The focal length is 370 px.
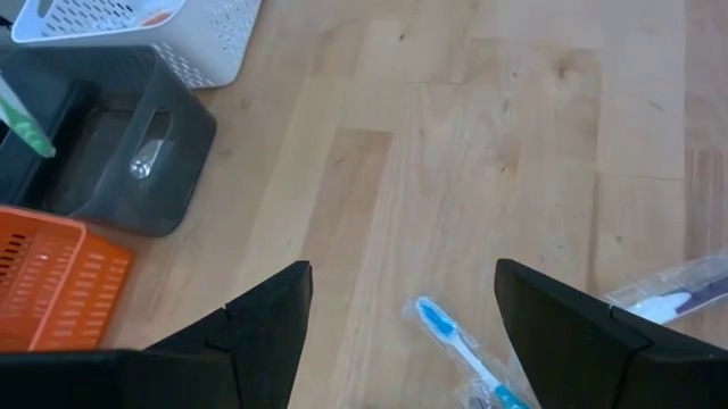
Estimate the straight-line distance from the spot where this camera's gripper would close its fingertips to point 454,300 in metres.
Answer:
0.135

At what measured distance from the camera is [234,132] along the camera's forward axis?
33.1 centimetres

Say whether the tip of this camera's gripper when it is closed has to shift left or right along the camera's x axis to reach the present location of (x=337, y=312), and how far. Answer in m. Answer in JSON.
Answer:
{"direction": "left", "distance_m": 0.030}

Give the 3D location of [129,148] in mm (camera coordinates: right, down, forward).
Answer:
(-163, -41, 251)

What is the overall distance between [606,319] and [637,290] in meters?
0.174

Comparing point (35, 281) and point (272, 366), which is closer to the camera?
point (272, 366)

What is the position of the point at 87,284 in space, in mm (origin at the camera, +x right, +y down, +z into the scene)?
(-209, 57, 272)

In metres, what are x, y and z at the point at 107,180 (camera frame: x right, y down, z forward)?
(-0.171, -0.019, 0.241)

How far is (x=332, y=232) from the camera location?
270 millimetres

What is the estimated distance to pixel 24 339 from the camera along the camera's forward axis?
0.314 m

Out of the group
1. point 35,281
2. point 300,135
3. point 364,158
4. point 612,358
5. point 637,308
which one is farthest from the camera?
point 35,281

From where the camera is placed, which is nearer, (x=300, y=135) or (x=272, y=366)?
(x=272, y=366)

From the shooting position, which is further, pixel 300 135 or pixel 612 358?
pixel 300 135

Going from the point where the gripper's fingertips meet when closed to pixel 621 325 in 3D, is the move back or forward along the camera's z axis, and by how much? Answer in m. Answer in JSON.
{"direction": "back", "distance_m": 0.043}

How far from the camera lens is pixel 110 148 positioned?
0.371m

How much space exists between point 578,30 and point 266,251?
28.6cm

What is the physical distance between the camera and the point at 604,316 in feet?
0.230

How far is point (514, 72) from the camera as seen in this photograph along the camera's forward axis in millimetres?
273

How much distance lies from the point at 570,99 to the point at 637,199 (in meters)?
0.081

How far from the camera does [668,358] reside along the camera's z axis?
0.054 m

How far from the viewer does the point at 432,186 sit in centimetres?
26.1

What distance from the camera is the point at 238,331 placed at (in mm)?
65

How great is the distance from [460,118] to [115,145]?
1.111 feet

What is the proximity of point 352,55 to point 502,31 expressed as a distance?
12.5 cm

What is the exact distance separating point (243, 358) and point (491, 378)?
0.188 meters

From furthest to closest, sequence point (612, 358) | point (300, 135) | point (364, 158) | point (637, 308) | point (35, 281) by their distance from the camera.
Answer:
point (35, 281) → point (300, 135) → point (364, 158) → point (637, 308) → point (612, 358)

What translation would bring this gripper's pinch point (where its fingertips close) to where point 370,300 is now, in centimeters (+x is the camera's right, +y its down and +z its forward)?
(-0.8, 4.2, 13.7)
